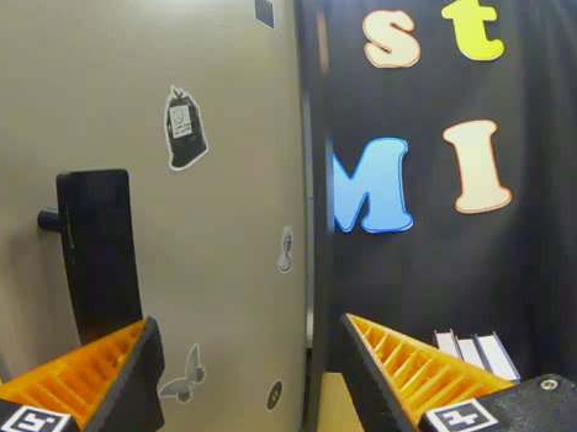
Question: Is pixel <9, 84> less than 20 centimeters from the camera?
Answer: Yep.

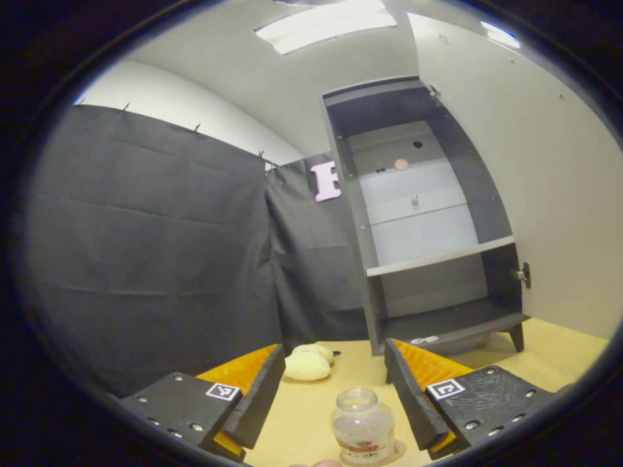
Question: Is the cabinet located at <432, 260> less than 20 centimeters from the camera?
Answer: Nope.

